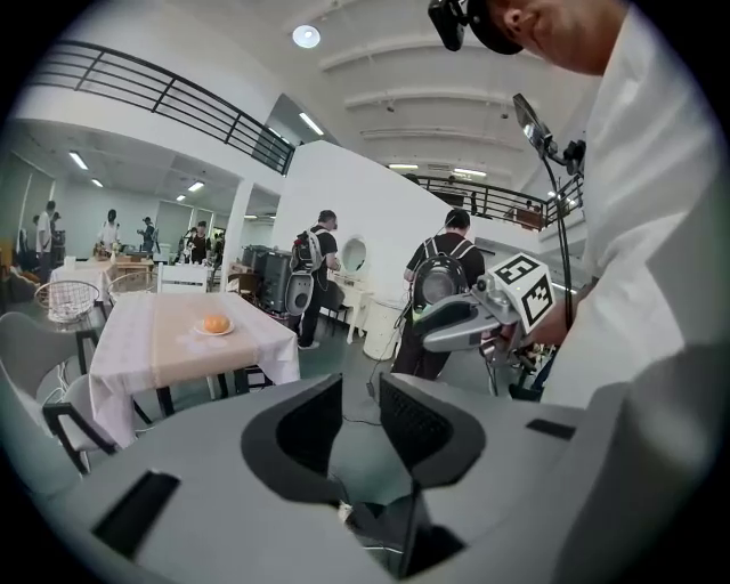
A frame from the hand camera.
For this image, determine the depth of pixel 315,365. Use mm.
1729 mm
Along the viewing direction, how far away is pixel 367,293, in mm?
2534 mm
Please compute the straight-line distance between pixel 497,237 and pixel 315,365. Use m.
4.651 m
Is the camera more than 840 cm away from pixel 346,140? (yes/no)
No
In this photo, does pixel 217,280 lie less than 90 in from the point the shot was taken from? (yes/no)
No
